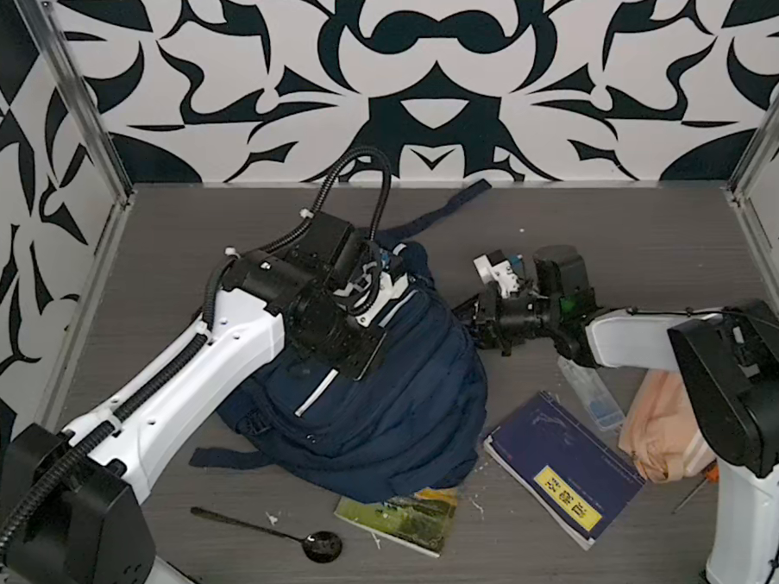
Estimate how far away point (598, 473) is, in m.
0.884
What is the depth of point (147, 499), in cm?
46.9
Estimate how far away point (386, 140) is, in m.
1.201
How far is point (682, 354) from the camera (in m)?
0.578
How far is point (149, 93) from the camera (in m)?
1.140
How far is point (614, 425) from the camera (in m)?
0.925
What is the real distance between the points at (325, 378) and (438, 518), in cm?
22.9
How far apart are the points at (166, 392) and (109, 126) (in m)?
0.849
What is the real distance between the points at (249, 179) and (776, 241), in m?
0.991
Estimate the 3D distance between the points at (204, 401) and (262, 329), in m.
0.073
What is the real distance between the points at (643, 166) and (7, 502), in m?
1.150
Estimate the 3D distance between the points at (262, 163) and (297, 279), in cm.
72.6
